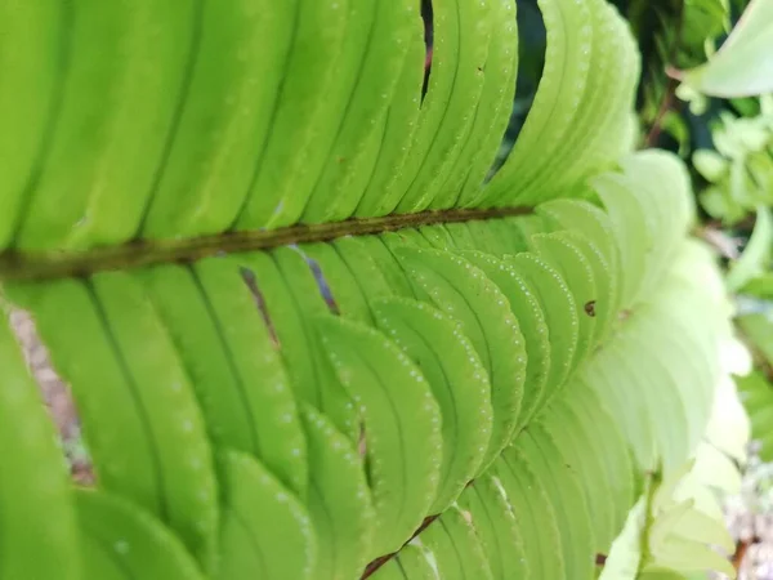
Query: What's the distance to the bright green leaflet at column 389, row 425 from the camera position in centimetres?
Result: Roughly 14.5cm
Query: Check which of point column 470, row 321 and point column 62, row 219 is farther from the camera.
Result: Point column 470, row 321
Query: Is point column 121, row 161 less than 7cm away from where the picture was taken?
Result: No
